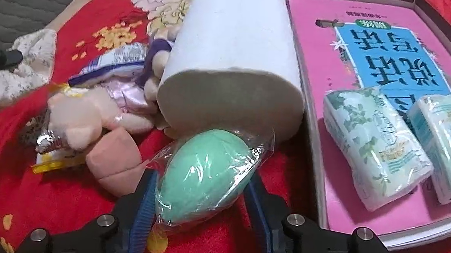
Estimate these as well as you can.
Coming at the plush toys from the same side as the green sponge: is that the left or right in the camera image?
Right
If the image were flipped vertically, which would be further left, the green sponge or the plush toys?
The plush toys
